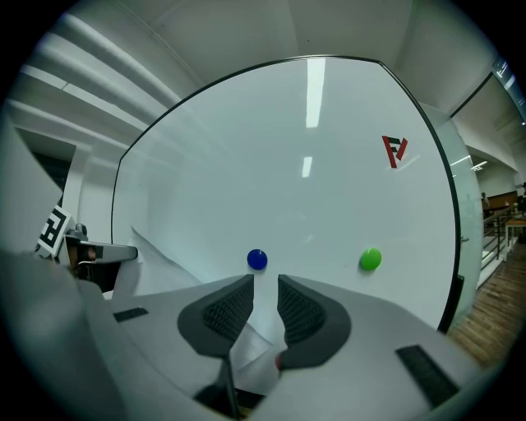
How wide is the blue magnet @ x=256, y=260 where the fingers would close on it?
2.9 centimeters wide.
